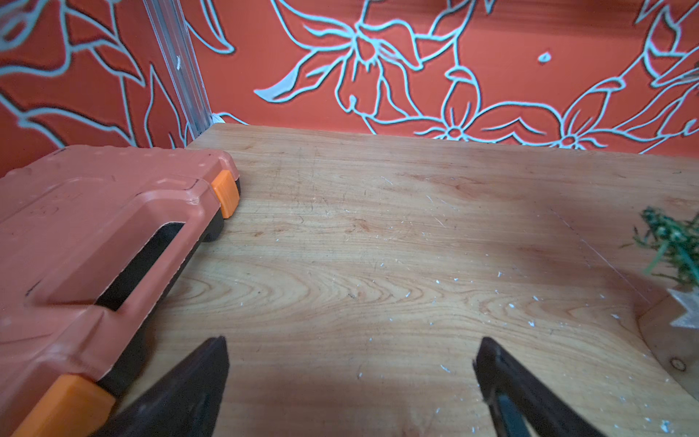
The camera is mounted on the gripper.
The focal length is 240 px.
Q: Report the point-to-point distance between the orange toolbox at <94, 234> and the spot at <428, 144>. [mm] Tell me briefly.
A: Measured in 3D, the distance from the orange toolbox at <94, 234> to the spot at <428, 144> is 448mm.
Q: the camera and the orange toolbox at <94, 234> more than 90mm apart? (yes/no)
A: Yes
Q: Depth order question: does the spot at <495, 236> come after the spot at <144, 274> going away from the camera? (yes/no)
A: Yes
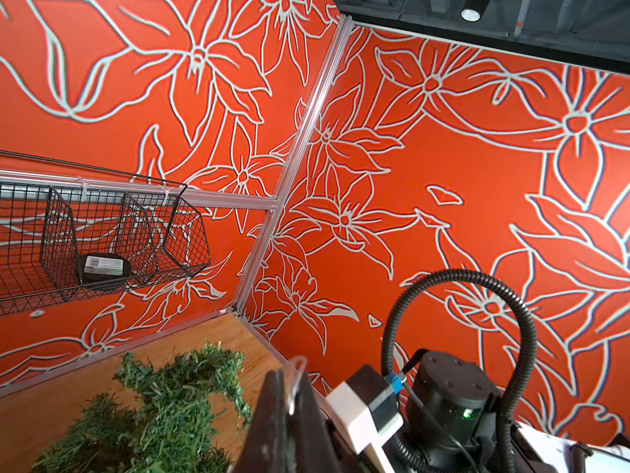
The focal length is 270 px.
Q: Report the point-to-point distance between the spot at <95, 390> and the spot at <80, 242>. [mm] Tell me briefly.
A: Measured in 3D, the distance from the spot at <95, 390> to the spot at <80, 242> is 296mm.
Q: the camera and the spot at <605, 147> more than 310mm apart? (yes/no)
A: Yes
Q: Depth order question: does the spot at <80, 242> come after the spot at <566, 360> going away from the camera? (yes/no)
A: No
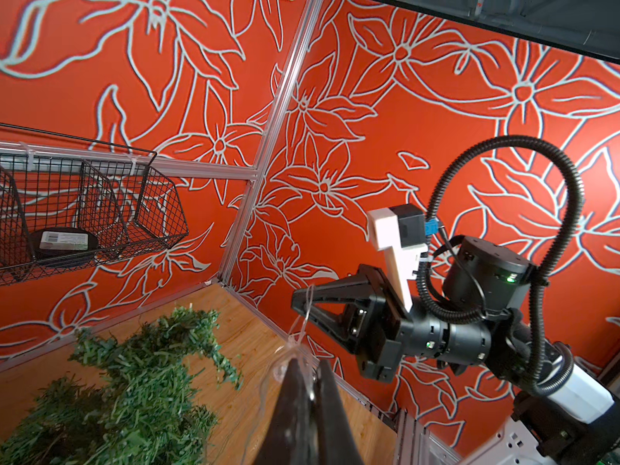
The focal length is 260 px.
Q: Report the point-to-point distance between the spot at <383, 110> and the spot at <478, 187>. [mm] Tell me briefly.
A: Measured in 3D, the distance from the spot at <383, 110> to the spot at <478, 187> is 305mm.
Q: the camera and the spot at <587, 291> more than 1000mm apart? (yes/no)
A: No
